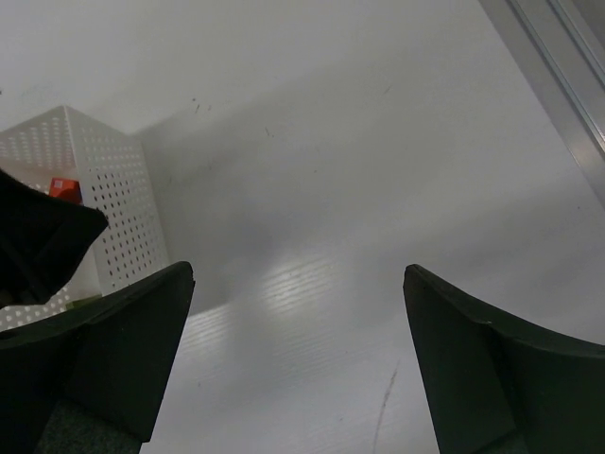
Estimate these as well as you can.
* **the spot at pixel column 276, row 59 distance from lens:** 0.380 metres
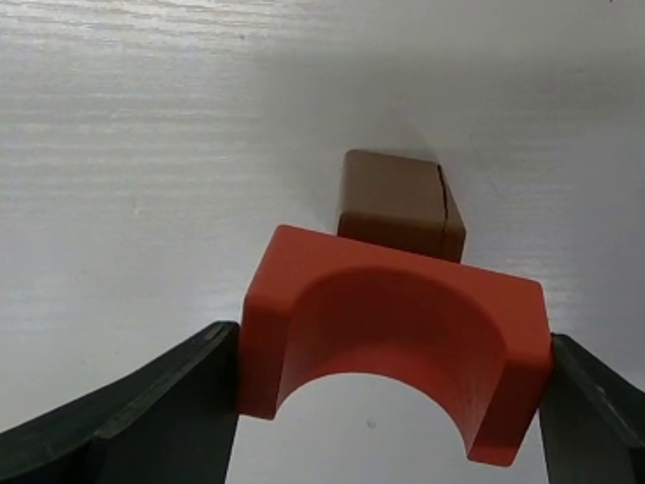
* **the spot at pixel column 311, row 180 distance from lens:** 0.214 metres
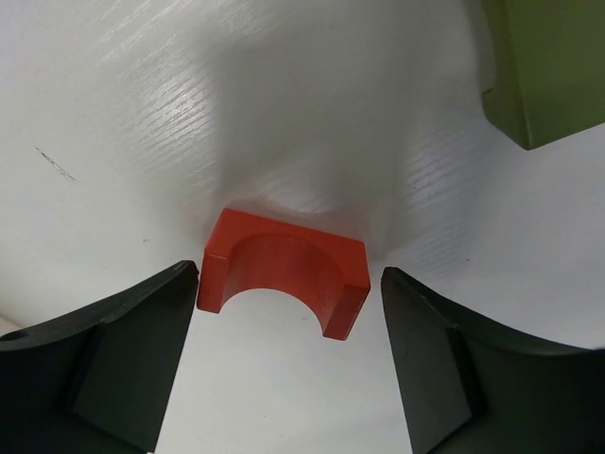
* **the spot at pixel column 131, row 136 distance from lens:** 0.134 metres
